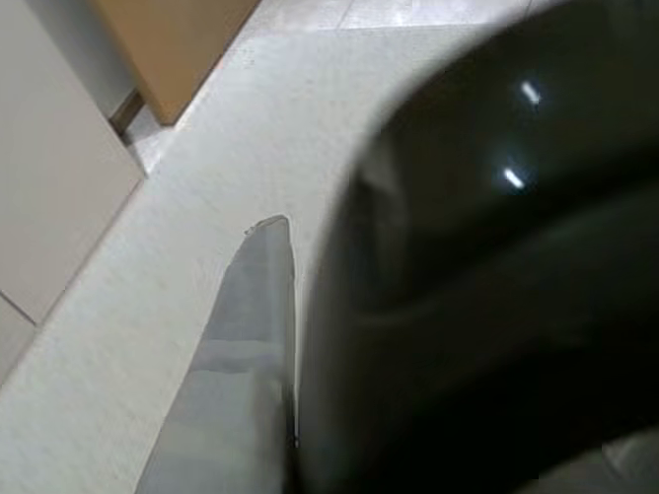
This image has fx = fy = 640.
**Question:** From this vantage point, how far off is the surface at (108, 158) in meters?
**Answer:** Close to 1.77 m.

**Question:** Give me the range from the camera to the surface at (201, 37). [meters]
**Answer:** It's roughly 2.31 m from the lens.

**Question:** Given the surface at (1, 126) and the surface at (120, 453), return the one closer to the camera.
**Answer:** It looks like the surface at (120, 453) is nearer.

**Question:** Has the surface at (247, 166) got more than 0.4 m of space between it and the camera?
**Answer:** yes

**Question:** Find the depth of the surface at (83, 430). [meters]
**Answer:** The surface at (83, 430) sits about 0.37 m away.

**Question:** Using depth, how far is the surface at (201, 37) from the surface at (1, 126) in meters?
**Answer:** It's about 1.03 m.

